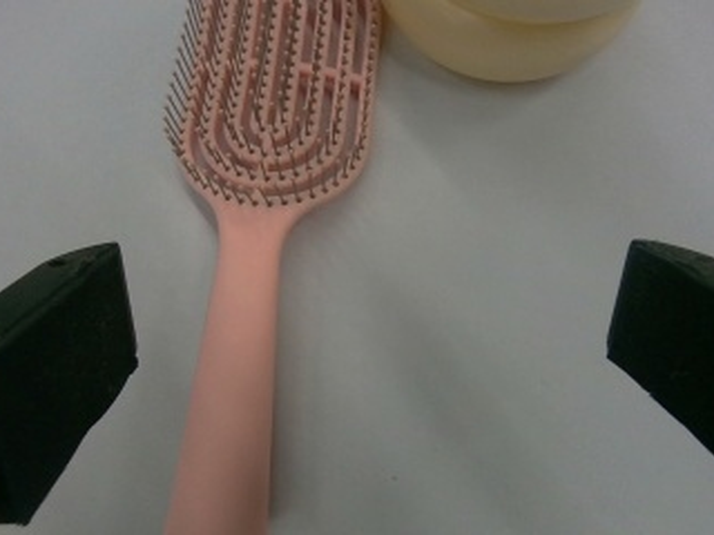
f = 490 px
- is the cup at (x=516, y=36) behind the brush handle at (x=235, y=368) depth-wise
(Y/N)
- Y.
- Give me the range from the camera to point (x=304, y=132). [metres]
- 0.174 m.
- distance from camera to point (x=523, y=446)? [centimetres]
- 16.9 cm.
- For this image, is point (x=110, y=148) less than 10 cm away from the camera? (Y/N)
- N.
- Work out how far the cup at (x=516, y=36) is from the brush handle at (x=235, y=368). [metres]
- 0.146 m.
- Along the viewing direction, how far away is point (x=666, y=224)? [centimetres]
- 18.8 cm.
